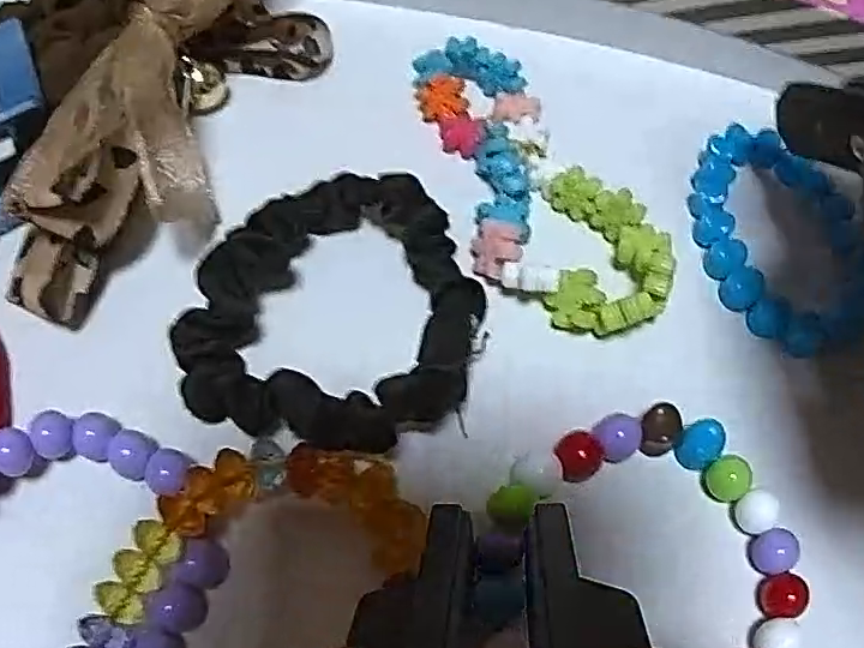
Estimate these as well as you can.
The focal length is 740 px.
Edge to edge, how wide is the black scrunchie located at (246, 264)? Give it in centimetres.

5.8 centimetres

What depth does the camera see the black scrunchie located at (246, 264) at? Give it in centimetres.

14.7 centimetres

